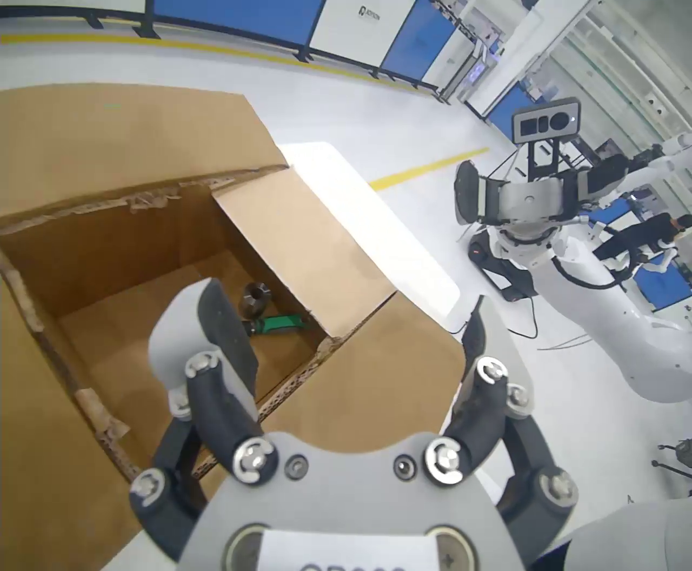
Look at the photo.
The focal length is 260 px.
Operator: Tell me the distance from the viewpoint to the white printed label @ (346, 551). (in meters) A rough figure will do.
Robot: 0.05 m
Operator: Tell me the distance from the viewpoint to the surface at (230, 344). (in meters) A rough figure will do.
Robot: 0.10 m
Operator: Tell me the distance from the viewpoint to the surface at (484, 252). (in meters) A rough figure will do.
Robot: 2.03 m
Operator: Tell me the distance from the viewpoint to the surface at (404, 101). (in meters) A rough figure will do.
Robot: 3.43 m
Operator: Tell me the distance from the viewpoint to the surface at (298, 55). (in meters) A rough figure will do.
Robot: 2.47 m
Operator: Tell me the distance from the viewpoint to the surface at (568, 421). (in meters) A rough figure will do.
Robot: 1.72 m
